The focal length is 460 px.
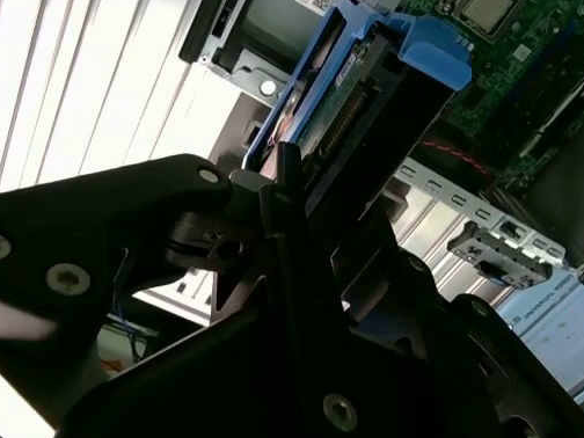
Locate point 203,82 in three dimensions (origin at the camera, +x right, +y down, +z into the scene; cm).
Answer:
(-8.8, -13.5, 45.5)

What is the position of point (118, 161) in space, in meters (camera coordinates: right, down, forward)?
(-0.189, -0.063, 0.498)

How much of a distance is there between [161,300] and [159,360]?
21.76 inches

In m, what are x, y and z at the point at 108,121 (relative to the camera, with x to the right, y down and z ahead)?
(-0.192, -0.102, 0.475)

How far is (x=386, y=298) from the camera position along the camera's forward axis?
12.1 cm

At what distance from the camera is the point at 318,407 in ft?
0.216

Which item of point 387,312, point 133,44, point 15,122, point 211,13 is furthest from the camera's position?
point 15,122

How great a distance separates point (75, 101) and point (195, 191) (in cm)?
42.8

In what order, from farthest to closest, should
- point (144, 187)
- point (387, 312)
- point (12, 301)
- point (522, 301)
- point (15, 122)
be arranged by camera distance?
point (522, 301) > point (15, 122) > point (387, 312) > point (144, 187) > point (12, 301)

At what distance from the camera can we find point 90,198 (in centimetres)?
8.6

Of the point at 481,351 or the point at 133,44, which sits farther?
the point at 133,44

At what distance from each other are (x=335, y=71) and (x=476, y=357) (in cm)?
10.5

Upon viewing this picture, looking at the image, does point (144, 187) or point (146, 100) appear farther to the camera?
point (146, 100)

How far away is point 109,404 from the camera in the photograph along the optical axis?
0.060 m

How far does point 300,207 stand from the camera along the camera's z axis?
0.116 metres

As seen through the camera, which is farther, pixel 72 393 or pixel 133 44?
pixel 133 44

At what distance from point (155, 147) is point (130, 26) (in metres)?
0.121

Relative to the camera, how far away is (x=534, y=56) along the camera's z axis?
1.378ft

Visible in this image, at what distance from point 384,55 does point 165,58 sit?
1.199 feet

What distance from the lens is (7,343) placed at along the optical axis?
0.066m

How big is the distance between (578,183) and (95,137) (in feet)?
1.568

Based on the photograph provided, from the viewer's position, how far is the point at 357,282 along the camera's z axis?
13.5cm

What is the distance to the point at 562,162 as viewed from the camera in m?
0.454
